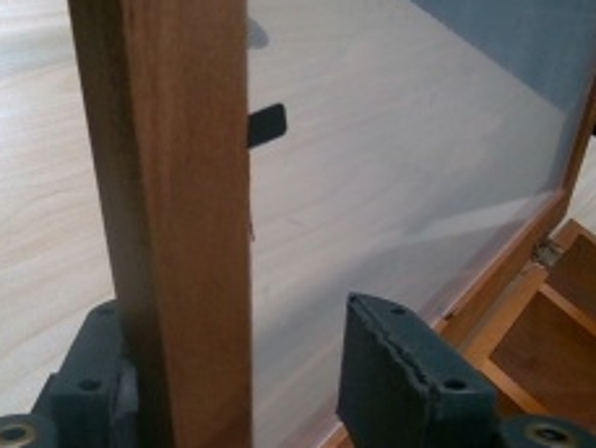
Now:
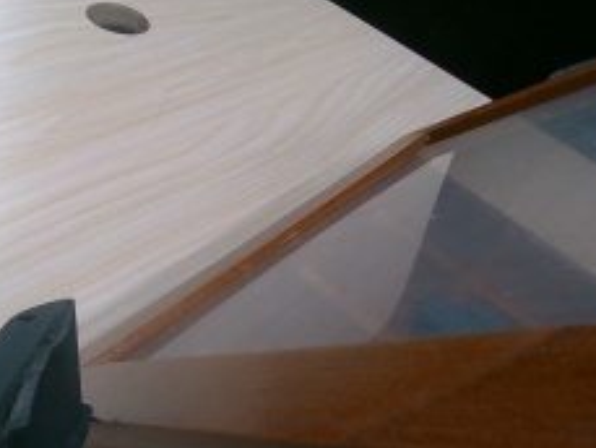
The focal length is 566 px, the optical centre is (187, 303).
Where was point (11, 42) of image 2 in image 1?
hidden
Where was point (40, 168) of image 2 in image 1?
hidden
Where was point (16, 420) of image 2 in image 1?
on the gripper
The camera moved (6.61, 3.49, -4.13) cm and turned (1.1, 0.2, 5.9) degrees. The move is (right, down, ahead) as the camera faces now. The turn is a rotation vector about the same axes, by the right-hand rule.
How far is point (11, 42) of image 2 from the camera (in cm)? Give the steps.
Same point in image 1: hidden, so can't triangulate
Depth ~ 37.5 cm
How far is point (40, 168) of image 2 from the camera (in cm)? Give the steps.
Same point in image 1: hidden, so can't triangulate
Depth ~ 30.4 cm
